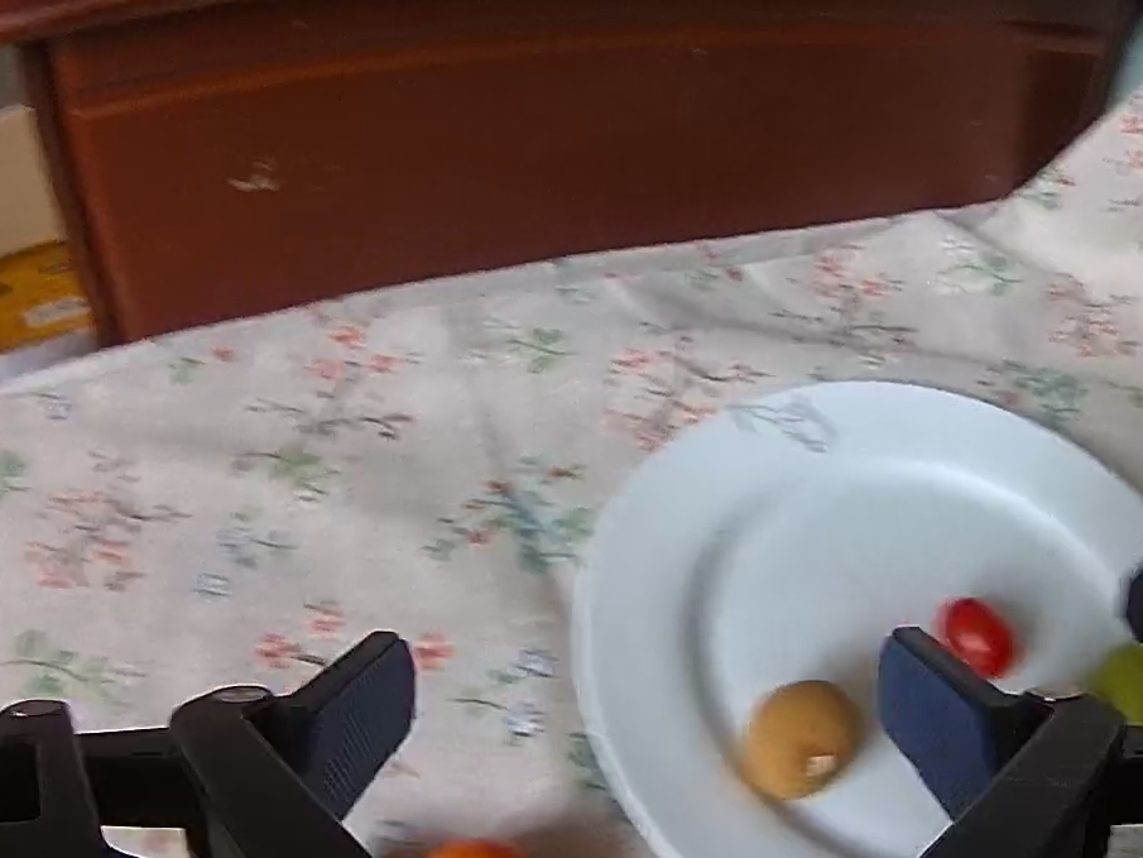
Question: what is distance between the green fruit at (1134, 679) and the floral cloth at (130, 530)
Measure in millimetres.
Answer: ~306 mm

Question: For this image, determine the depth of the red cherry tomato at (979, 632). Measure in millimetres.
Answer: ~252 mm

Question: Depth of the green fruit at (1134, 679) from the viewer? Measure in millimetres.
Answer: ~232 mm

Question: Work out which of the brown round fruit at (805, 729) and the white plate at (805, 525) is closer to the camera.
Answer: the brown round fruit

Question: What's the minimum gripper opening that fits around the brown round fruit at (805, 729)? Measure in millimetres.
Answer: ~33 mm

